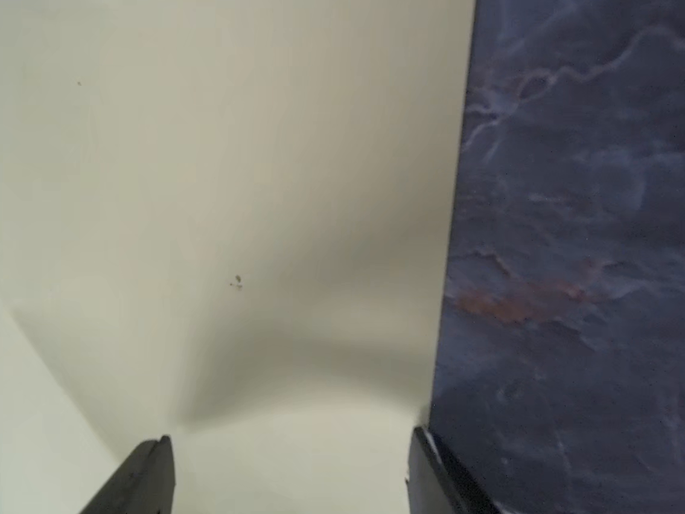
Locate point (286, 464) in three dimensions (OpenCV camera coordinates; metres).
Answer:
(-0.016, 0.054, 0.114)

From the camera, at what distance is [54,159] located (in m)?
0.11

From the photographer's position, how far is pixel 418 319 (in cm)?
9.4

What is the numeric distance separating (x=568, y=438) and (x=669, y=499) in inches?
0.73

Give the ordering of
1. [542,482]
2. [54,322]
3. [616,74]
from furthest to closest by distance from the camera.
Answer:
[54,322] → [542,482] → [616,74]

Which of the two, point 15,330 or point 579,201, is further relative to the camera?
point 15,330

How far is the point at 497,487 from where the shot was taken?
3.93 inches

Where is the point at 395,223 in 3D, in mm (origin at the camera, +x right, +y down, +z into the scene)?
(11, -7, 90)

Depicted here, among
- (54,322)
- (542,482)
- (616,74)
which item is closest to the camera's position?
(616,74)

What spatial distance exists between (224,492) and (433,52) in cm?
12.6

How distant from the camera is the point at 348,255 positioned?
0.09 m

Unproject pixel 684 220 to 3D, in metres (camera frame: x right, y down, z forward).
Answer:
(0.057, -0.006, 0.078)

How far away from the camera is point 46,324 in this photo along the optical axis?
0.13m

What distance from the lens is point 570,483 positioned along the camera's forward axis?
95 mm

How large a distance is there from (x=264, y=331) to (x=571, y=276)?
6.8 centimetres

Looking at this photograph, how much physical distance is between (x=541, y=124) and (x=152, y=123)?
8.6cm

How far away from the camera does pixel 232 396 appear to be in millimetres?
113

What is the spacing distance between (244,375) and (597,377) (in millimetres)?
79

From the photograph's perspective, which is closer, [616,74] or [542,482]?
[616,74]

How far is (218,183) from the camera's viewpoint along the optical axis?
3.75 inches

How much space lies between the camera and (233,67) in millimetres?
89

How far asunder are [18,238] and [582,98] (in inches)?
6.28
